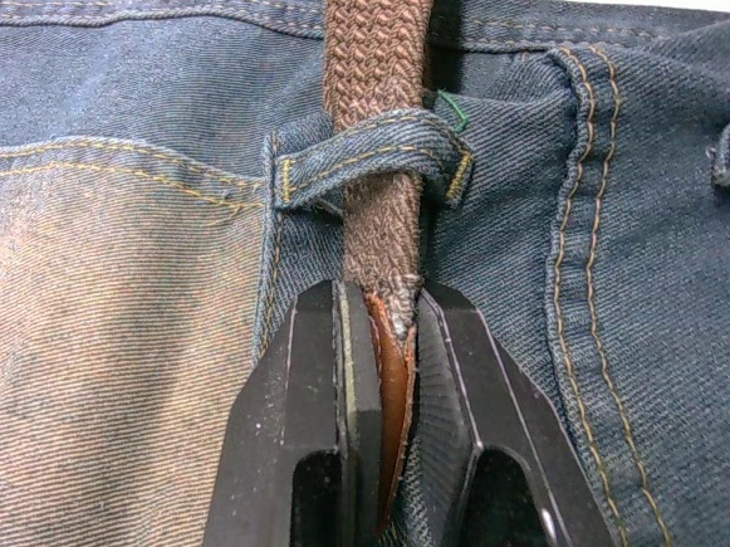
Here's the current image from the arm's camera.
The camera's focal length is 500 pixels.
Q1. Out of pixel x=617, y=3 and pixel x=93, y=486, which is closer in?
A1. pixel x=93, y=486

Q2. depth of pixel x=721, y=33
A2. about 11 cm

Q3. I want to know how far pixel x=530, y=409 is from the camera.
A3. about 6 cm

